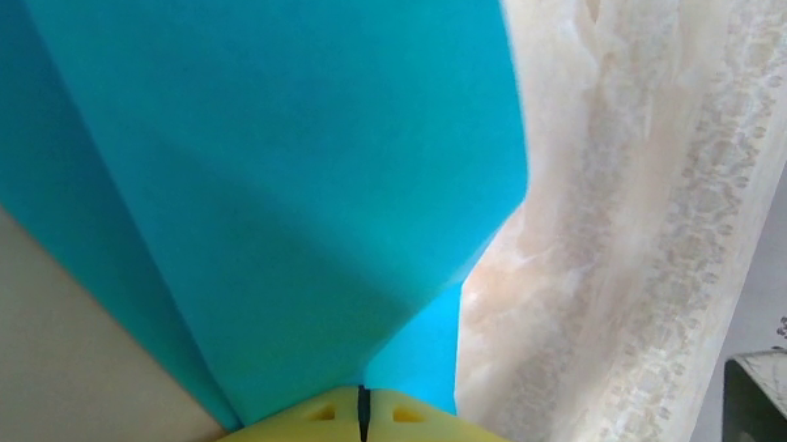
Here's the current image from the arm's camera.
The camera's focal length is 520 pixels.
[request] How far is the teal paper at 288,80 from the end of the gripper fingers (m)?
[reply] From the end effector fingertips to the teal paper at 288,80 it is 0.061 metres.
